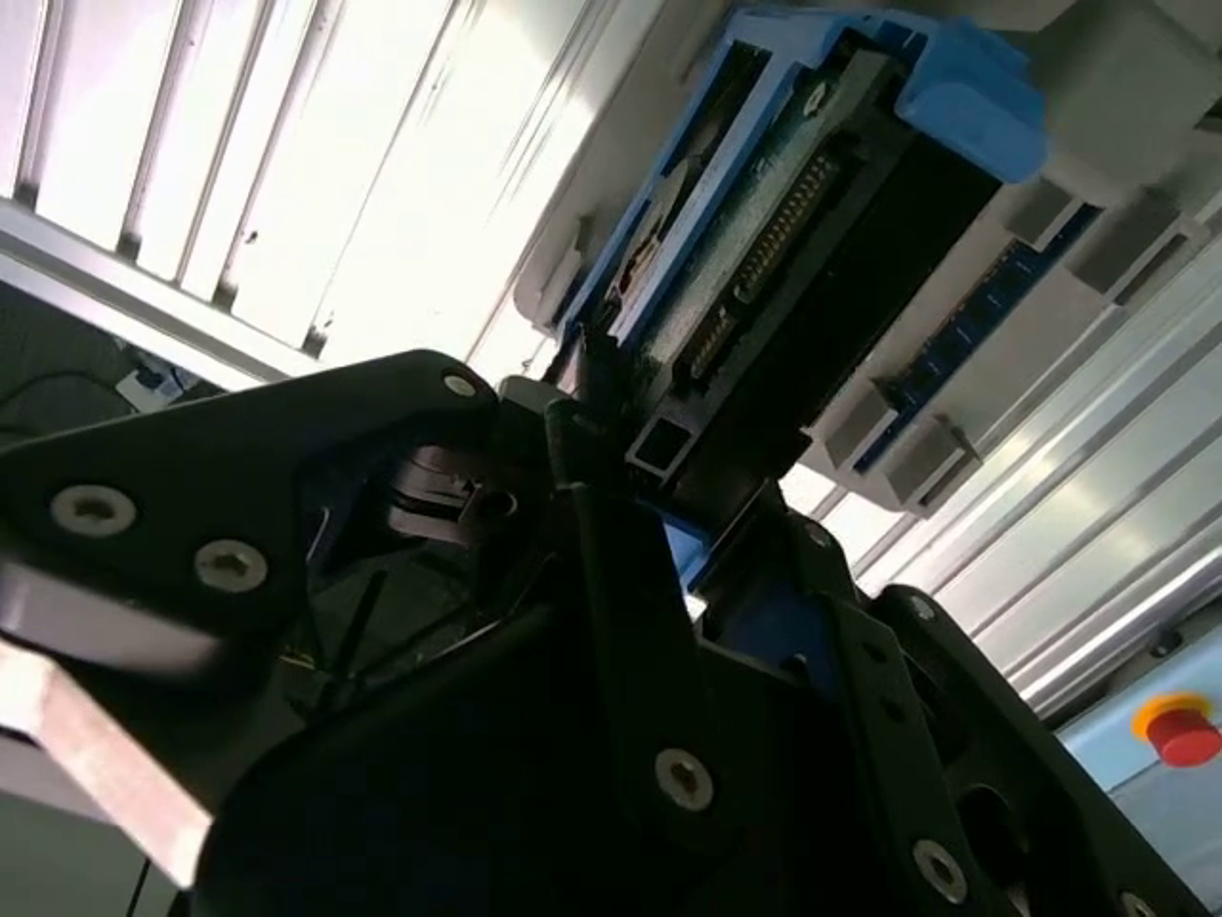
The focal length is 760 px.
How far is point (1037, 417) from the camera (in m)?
0.336
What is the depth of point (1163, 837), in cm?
44.4
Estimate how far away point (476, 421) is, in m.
0.106
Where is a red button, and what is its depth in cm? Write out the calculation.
Position in the image: (1186, 740)
Edges: (1184, 709), (1184, 767)
Size in the image = 767 - 709 = 58 px
True size ~ 2.8 cm
Depth = focal length * true size / size in the image = 760 * 2.8 / 58 = 36.7 cm
